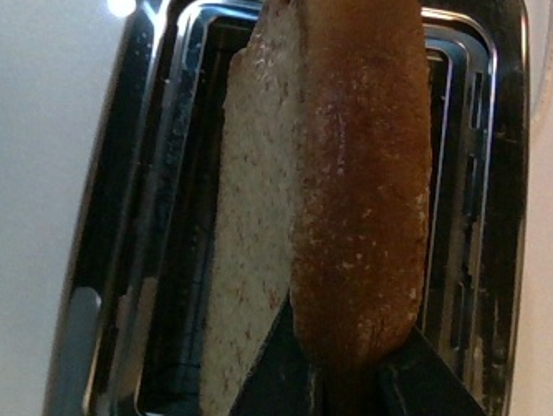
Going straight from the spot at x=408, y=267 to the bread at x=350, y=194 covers 1.1 centimetres.
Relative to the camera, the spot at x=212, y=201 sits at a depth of 23.9 centimetres.
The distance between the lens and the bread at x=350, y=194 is 7.9 centimetres.
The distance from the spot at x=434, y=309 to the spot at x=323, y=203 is 16.2 centimetres.
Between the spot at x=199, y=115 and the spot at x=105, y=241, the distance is 5.6 centimetres.
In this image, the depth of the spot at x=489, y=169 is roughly 23.4 centimetres.
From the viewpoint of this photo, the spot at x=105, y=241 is 22.8 centimetres away.
